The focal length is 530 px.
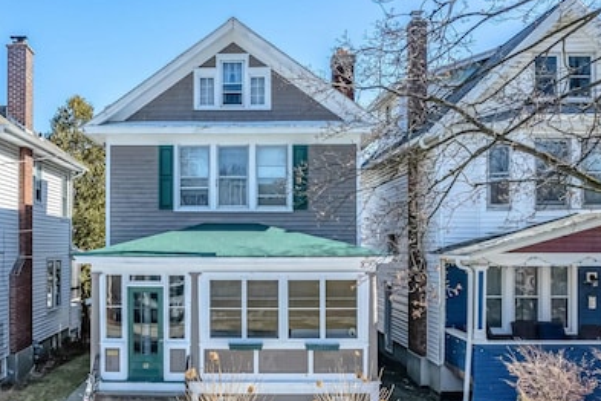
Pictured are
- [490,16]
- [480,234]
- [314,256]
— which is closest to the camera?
[490,16]

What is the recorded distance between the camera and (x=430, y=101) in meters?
6.57

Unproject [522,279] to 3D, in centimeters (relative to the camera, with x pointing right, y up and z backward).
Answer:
(547, -200, -1386)

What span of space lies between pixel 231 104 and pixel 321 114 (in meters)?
2.38

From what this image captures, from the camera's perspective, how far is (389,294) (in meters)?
17.6

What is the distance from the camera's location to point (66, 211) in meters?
19.0

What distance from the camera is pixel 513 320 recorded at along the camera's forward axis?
44.9 feet

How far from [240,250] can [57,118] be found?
55.1 ft

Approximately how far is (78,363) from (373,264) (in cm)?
1007

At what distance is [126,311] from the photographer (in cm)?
1180

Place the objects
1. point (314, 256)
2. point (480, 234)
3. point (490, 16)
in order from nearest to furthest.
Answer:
point (490, 16), point (314, 256), point (480, 234)

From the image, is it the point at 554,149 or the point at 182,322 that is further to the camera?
the point at 554,149

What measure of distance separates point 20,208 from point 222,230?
6.41 metres

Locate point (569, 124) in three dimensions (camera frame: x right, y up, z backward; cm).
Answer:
(648, 181, -1393)

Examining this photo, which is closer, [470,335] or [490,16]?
[490,16]

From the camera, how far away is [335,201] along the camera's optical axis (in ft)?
43.8

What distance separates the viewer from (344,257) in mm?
11694

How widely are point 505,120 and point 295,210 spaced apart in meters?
5.20

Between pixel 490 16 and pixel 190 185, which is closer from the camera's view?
pixel 490 16

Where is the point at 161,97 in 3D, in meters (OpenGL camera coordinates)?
(-3.66, 2.69, -13.68)

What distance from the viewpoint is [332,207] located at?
1354 centimetres

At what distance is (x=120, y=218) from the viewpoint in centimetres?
1327

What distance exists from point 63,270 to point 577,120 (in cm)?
1658
